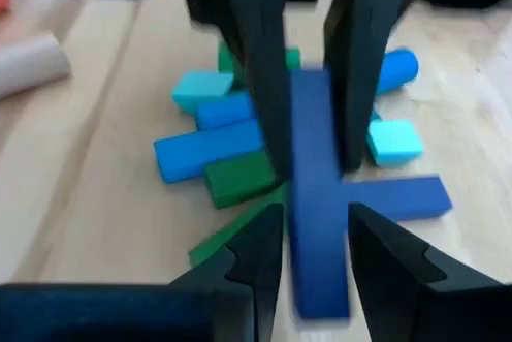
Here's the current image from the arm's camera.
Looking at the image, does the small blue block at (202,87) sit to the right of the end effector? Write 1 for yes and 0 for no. 0
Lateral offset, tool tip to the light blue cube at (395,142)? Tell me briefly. Close to 6.4 cm right.
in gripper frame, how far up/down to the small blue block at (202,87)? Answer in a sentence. Shift 2.1 cm up.
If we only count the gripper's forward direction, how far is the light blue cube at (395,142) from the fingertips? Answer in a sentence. I'd say 11.9 cm.
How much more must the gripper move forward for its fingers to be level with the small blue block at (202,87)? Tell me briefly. Around 13.5 cm to go.
